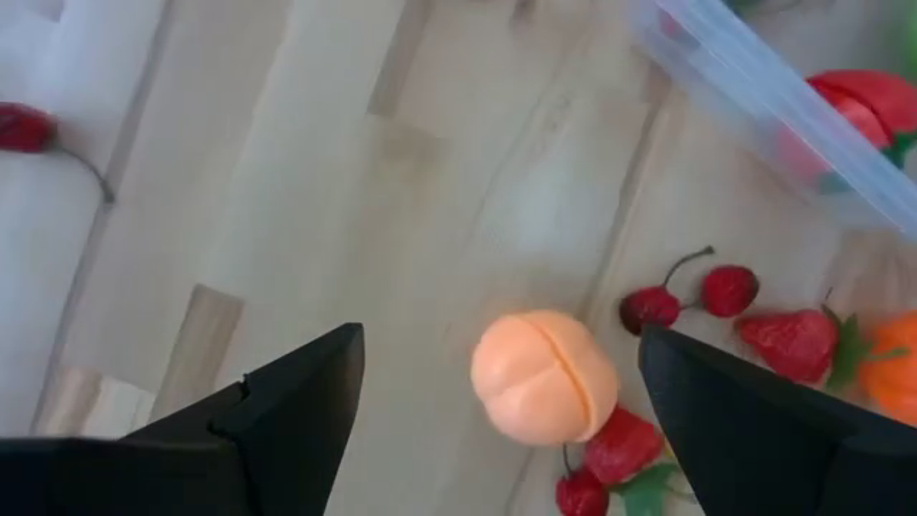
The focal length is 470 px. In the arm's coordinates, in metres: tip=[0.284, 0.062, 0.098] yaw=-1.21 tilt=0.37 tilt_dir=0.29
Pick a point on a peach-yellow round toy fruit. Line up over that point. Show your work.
Peach-yellow round toy fruit: pixel (545, 376)
Where the gripper would land: (479, 310)
Gap right in the picture ≈ 0.021 m
Gap up in the picture ≈ -0.020 m
Picture right, in the arm's axes = (cos(yaw), sin(yaw)) = (cos(-1.21), sin(-1.21)) = (0.353, -0.936)
Picture up, in the arm's axes = (-sin(yaw), cos(yaw)) = (0.936, 0.353)
Move = gap right × picture right + gap up × picture up = 0.021 × (0.353, -0.936) + (-0.020) × (0.936, 0.353) = (-0.011, -0.027) m
Goal = tip + move = (0.284, 0.062) + (-0.011, -0.027) = (0.273, 0.035) m
Length of the move = √((-0.011)² + (-0.027)²) = 0.029 m
Lined up before moving (within 0.02 m)? 0.029 ≥ 0.02, so no
